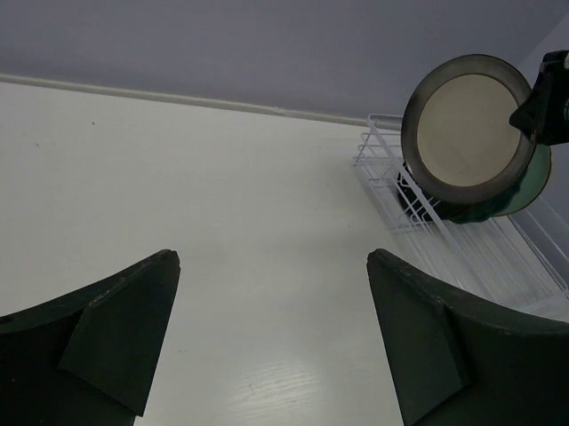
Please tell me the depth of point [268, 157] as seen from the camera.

I'd say 63.4 centimeters.

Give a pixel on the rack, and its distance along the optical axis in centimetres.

[462, 253], 61.2 centimeters

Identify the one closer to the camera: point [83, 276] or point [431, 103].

Closer: point [83, 276]

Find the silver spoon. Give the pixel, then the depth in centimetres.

There isn't a silver spoon in this view.

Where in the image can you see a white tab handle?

I can't spot any white tab handle.

